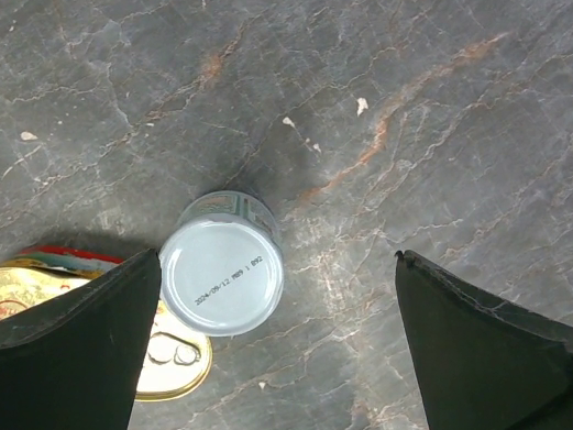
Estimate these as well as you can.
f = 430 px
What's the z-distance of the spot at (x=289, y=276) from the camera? The spot at (x=289, y=276) sits about 293 millimetres away.
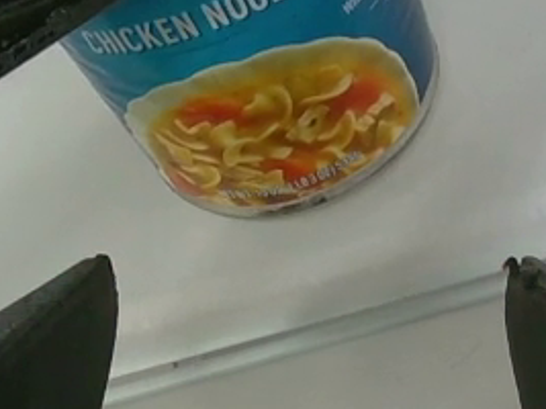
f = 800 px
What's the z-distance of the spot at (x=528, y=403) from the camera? The spot at (x=528, y=403) sits about 133 millimetres away.
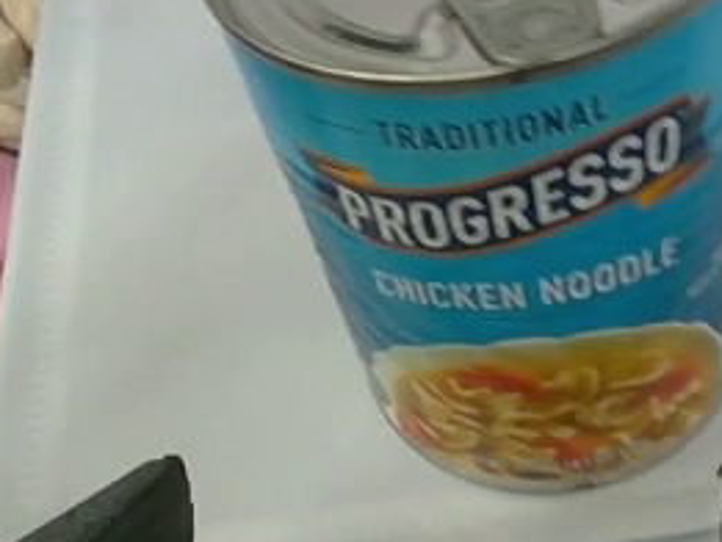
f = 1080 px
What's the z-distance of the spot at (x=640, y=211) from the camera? The spot at (x=640, y=211) sits about 155 millimetres away.
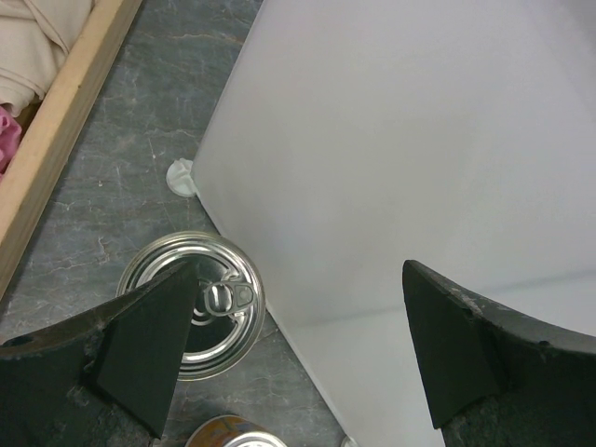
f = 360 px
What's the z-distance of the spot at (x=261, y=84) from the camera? The spot at (x=261, y=84) sits about 198 millimetres away.
